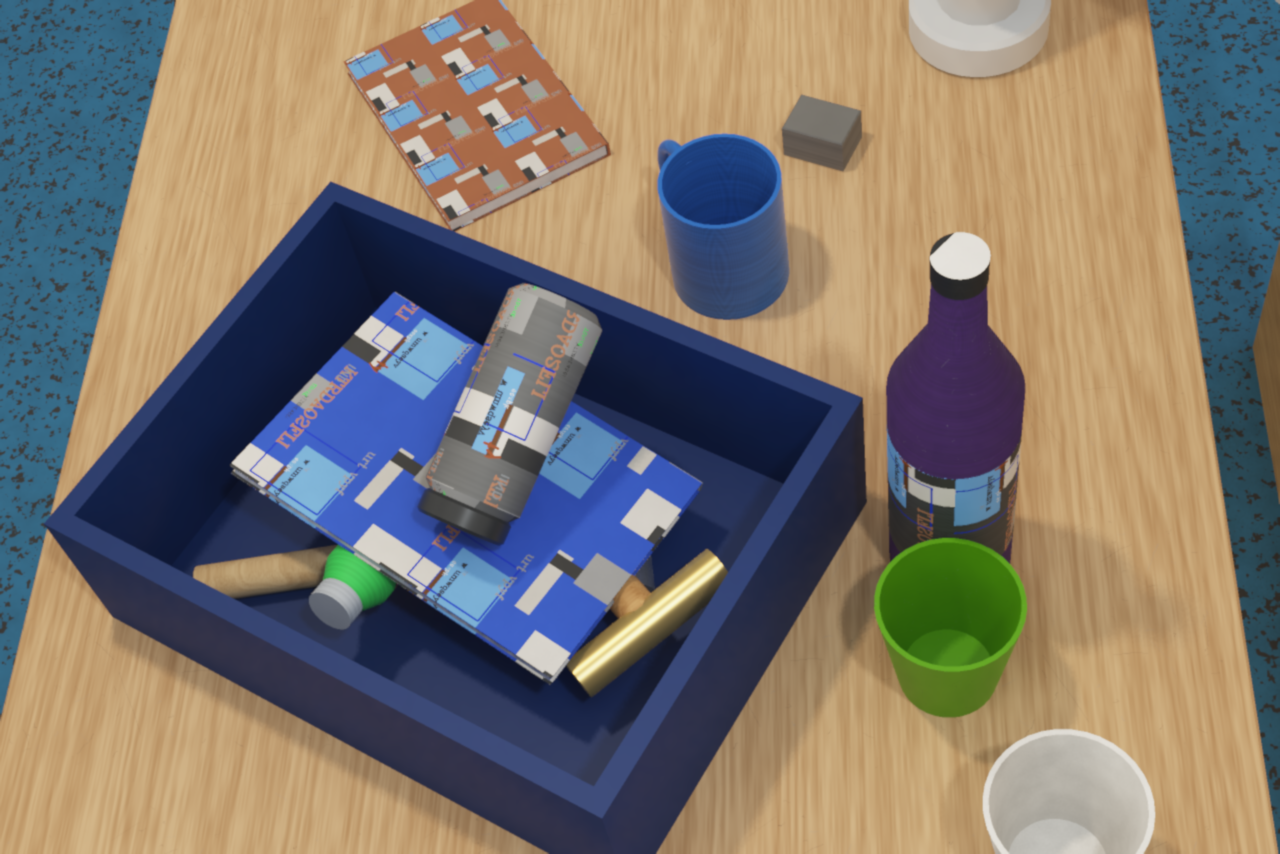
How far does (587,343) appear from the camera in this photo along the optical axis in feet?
3.681

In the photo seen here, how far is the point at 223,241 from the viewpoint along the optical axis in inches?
55.92

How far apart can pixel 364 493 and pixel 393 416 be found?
58 millimetres

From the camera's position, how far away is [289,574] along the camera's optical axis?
122.1cm

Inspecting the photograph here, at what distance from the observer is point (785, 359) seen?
1300 millimetres

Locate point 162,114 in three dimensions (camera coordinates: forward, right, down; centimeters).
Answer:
(150.2, -37.8, -24.7)

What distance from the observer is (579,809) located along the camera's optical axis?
101.2 cm

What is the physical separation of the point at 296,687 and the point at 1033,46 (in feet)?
2.357

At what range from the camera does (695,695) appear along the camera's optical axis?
1.064 m

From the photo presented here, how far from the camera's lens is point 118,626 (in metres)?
1.244

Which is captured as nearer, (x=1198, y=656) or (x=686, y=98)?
(x=1198, y=656)

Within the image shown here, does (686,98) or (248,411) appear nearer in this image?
(248,411)

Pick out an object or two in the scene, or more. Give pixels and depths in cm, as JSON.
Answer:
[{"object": "bottle", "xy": [954, 414], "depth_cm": 101.7}, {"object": "book", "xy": [476, 111], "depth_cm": 144.5}]

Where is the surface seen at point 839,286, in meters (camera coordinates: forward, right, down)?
(1.329, 0.140, -0.098)

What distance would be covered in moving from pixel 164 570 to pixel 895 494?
0.433 m

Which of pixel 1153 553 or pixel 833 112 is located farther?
pixel 833 112

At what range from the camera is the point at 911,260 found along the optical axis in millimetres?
1334

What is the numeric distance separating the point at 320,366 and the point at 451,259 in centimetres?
14.9
